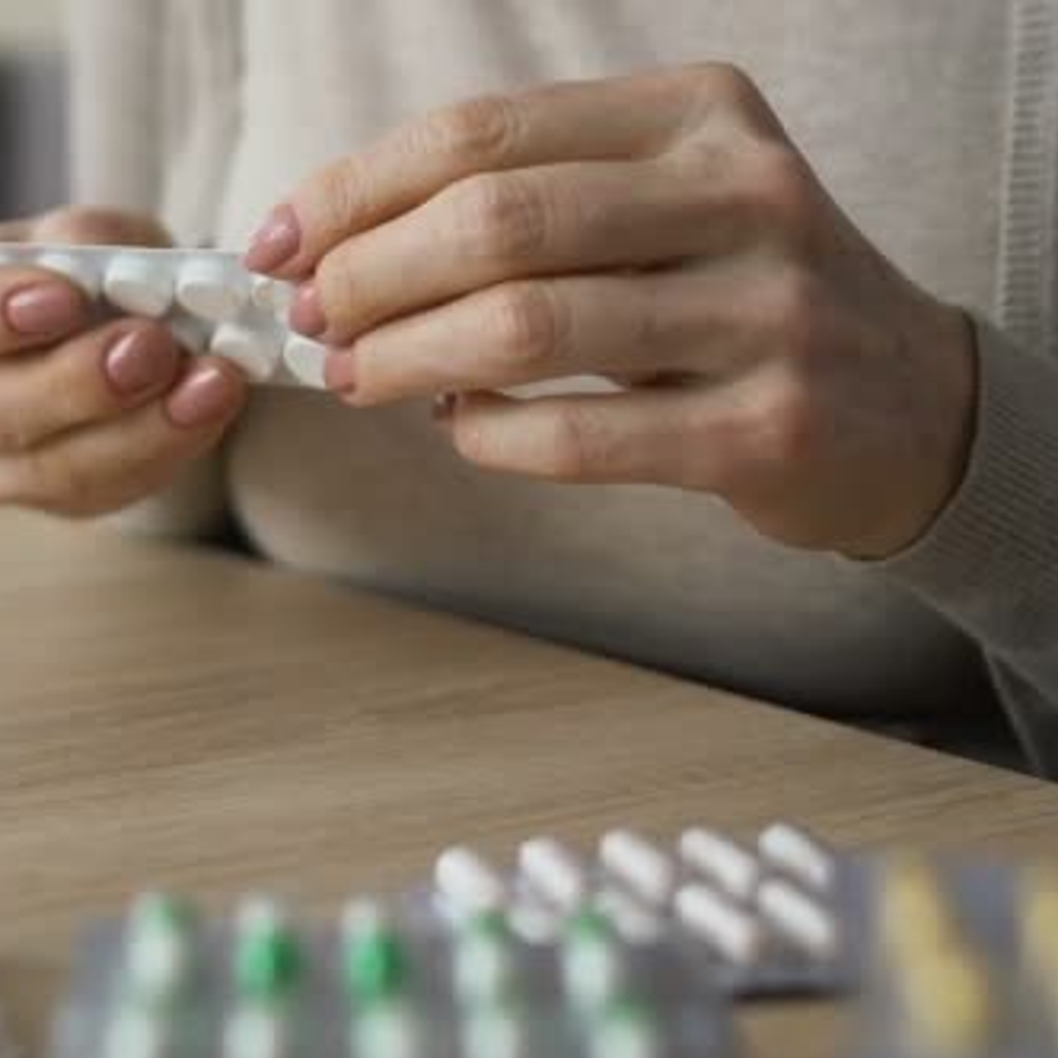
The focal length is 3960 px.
What's the depth of the blister pack of white pills @ (x=673, y=900) in this frame? Measure in meters.
0.710
